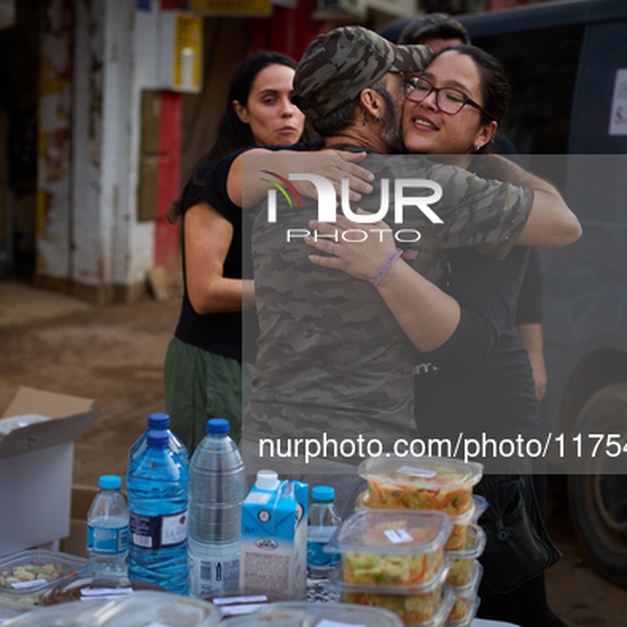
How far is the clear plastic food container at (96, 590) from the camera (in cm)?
188.2
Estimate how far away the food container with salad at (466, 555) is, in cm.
185.7
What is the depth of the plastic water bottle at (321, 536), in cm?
194.9
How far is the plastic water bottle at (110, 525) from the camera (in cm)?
208.4
